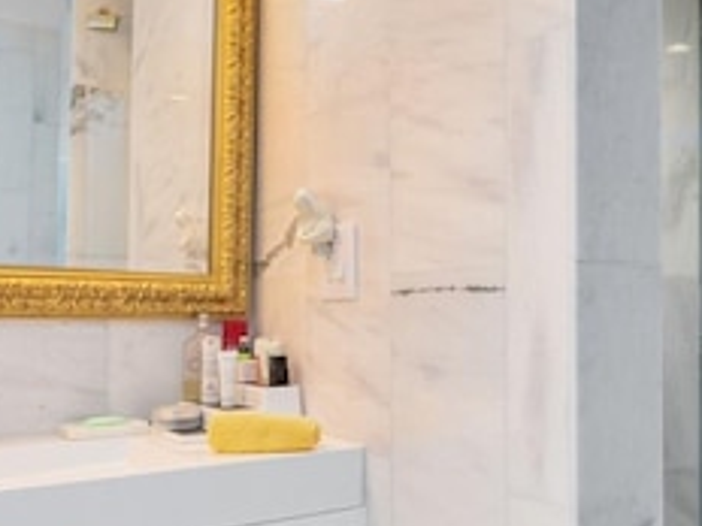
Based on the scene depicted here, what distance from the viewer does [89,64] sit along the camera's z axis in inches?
72.6

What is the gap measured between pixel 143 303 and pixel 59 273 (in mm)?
162

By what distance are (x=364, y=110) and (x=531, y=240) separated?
53 cm

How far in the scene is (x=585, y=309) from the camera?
104cm

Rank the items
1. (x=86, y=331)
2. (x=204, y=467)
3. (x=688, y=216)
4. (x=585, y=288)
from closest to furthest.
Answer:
(x=585, y=288), (x=204, y=467), (x=86, y=331), (x=688, y=216)

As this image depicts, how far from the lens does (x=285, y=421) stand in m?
1.46

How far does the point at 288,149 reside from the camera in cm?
184

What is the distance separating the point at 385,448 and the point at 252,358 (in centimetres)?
47

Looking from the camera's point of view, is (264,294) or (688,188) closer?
(264,294)

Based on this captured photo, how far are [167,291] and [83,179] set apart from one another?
0.27 meters

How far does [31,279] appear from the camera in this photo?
1.77m

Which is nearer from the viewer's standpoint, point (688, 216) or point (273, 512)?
point (273, 512)

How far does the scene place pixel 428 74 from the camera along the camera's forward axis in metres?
1.36

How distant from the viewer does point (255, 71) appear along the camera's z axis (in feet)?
6.53

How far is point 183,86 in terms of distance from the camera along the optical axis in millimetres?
1932

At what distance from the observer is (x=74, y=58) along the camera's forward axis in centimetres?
183

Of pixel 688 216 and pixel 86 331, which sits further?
pixel 688 216

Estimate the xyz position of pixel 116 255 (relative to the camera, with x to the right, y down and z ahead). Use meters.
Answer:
(-0.44, -0.01, 1.86)

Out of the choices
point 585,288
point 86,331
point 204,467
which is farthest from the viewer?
point 86,331

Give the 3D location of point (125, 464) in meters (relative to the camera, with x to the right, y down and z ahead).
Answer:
(-0.35, 0.34, 1.52)

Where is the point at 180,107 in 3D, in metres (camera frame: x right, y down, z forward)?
(-0.33, -0.32, 1.93)

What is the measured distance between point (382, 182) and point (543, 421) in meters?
0.55

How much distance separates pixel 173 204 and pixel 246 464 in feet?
2.32
